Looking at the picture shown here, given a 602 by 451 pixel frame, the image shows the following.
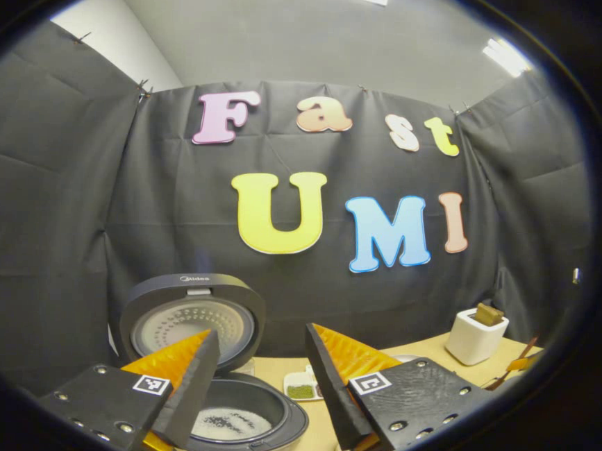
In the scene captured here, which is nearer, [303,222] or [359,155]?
[303,222]

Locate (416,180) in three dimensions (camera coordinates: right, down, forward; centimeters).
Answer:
(53.4, -22.4, 89.7)

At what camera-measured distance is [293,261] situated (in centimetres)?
76.2

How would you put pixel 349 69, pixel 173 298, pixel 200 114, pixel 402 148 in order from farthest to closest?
pixel 349 69 > pixel 402 148 > pixel 200 114 > pixel 173 298

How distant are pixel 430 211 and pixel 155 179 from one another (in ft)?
3.845

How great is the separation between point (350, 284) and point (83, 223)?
1021mm

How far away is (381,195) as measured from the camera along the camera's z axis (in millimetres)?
859

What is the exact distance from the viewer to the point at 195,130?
0.802 metres

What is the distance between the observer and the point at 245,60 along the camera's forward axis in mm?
1804

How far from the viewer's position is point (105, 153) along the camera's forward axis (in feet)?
1.990

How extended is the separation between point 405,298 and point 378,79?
8.605 ft

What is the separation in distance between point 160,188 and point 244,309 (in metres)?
0.679

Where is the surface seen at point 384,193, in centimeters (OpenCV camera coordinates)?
(34.7, -14.2, 86.2)

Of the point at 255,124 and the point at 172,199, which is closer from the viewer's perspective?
the point at 172,199

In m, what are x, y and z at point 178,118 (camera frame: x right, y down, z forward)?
(-0.546, -0.573, 0.801)

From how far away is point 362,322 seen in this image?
0.759 m

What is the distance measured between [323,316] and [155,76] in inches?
105.79

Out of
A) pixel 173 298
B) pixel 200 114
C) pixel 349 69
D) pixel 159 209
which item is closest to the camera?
pixel 173 298

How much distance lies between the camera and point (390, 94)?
3.368 feet

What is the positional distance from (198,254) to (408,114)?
1.310m

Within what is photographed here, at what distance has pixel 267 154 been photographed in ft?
2.726

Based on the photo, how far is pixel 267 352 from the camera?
691 millimetres
